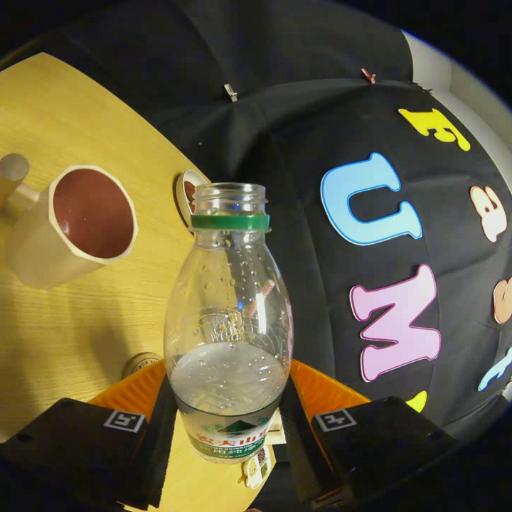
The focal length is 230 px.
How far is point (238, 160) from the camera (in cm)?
78.3
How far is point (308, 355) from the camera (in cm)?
59.0
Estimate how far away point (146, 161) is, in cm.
51.1
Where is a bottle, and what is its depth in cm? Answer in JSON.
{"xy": [227, 331], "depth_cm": 9.0}
